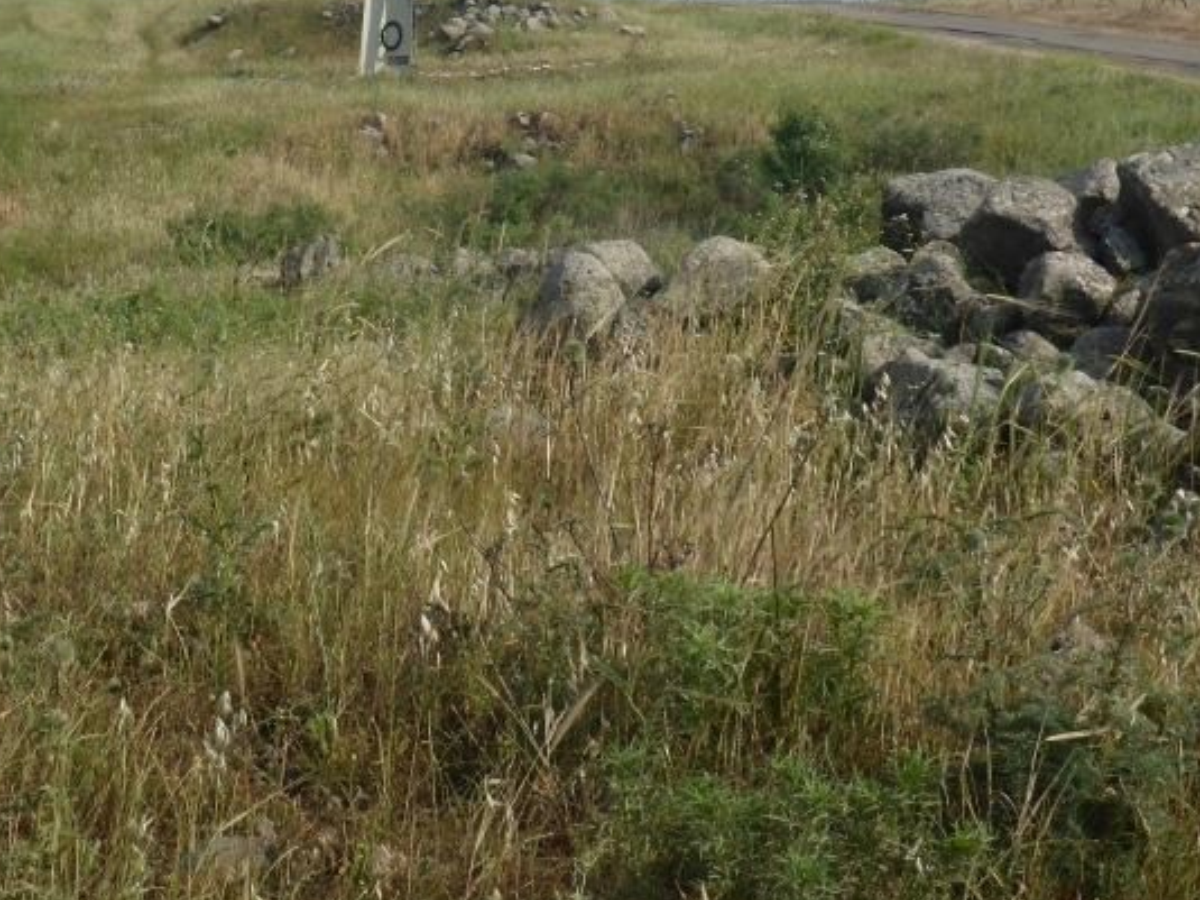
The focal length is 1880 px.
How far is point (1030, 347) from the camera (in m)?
7.088
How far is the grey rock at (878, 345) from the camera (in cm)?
665.6
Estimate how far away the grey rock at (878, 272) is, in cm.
809.4
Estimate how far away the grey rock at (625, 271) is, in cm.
925.0
